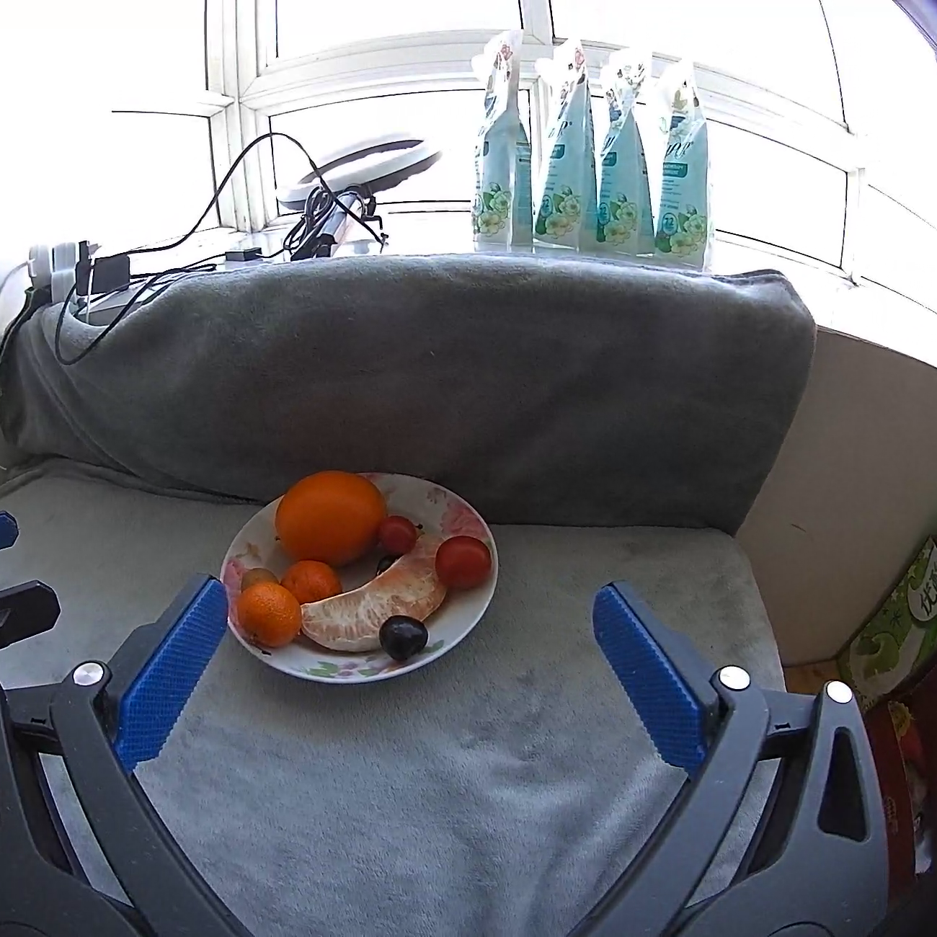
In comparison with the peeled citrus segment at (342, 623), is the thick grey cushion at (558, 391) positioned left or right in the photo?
Right.
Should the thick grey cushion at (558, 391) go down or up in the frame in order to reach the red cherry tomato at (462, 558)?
Down.
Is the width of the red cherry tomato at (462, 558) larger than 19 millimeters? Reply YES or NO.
YES.
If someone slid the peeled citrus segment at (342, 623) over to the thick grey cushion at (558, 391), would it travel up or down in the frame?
Up.
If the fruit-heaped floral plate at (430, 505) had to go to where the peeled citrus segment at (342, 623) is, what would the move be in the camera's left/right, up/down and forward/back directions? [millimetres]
Left: 54 millimeters, down: 57 millimeters and back: 90 millimeters.
